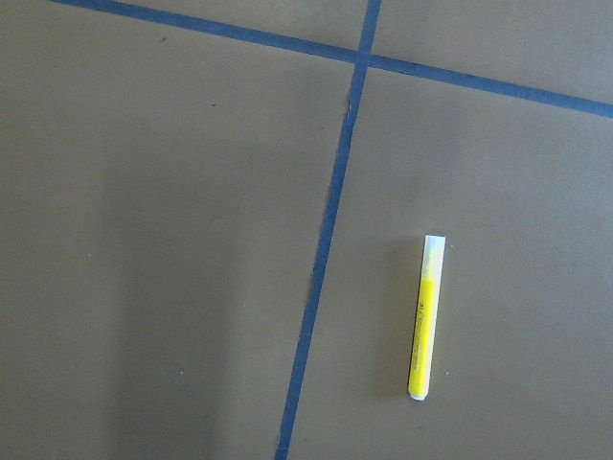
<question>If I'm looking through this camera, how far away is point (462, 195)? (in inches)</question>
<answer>14.2 in.</answer>
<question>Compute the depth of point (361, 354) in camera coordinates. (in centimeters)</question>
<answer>36.3 cm.</answer>
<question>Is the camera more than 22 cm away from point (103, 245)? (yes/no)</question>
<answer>Yes.</answer>
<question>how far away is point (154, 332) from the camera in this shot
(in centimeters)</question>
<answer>35.9 cm.</answer>
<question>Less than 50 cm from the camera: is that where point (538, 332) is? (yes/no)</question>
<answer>Yes.</answer>
